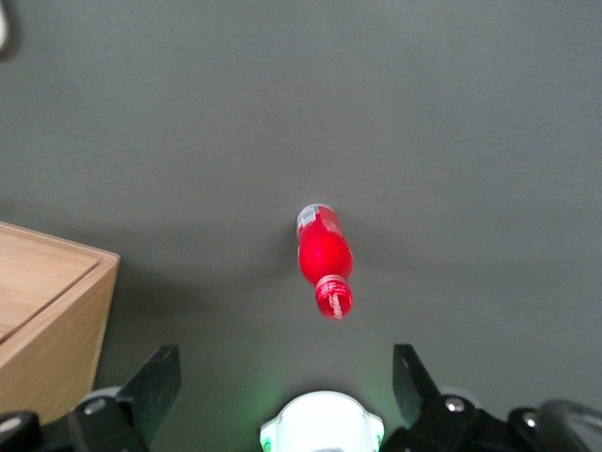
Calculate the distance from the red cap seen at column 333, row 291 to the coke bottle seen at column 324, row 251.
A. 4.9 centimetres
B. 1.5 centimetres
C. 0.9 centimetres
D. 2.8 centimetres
A.
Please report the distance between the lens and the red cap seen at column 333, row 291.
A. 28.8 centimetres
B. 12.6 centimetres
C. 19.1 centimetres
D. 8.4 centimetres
A.
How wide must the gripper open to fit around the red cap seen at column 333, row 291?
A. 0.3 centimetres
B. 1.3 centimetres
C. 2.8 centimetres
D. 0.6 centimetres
C.
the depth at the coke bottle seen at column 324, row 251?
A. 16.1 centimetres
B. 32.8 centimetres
B.
